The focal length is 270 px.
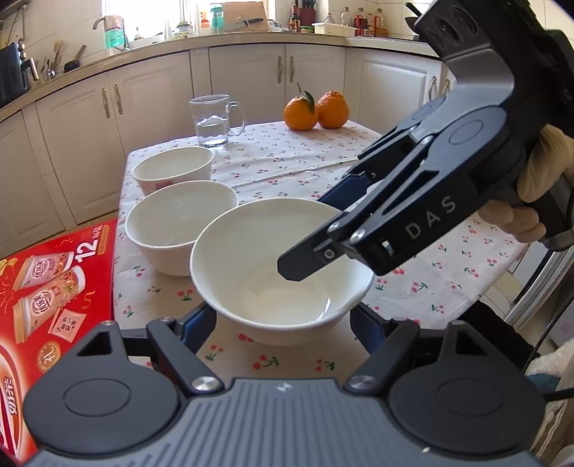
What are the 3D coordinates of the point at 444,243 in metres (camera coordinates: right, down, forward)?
(0.186, 0.002, 0.272)

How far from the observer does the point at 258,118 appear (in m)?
1.26

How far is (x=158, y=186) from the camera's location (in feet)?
0.90

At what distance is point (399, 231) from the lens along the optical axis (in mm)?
83

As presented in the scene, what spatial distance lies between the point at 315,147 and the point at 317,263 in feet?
1.35

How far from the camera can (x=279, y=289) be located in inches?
6.65

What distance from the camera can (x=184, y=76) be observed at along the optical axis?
96.6cm

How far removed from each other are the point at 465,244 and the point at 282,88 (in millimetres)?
1244

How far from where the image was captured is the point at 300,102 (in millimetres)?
525

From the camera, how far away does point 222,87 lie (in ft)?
3.54

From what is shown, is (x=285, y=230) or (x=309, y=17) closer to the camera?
(x=285, y=230)

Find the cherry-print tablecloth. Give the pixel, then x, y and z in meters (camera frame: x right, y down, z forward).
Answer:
(287, 169), at (0.005, -0.112, 0.409)

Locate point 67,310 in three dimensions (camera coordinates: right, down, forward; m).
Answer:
(-0.248, 0.079, 0.224)

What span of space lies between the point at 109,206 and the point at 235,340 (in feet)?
4.25

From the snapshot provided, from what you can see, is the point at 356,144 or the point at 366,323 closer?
the point at 366,323

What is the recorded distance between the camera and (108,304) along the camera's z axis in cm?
23.4

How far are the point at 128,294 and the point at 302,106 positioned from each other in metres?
0.50

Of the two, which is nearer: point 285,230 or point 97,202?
point 285,230

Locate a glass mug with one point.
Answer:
(215, 120)
